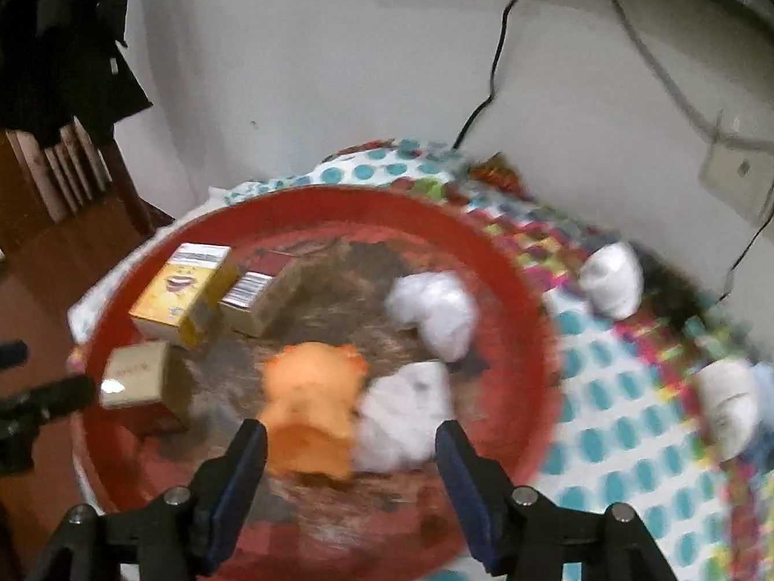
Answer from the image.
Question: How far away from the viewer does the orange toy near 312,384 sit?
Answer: 6.7 in.

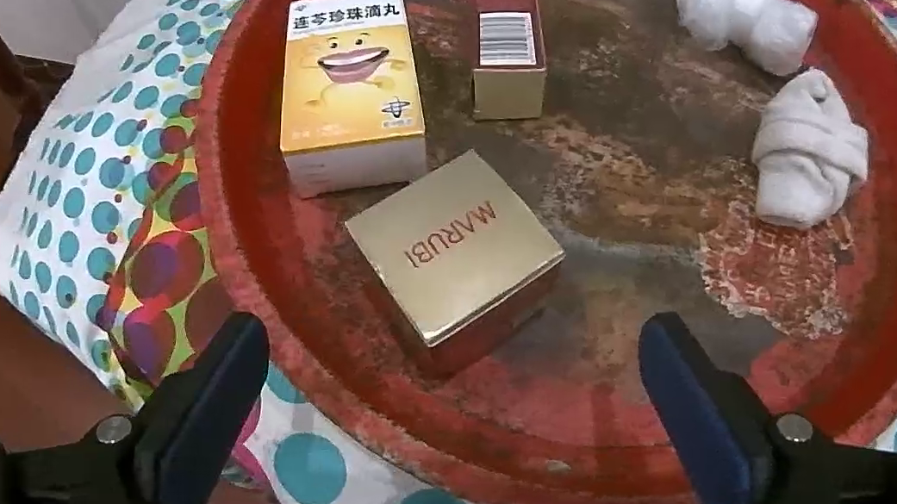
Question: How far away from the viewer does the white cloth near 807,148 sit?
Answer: 6.7 in.

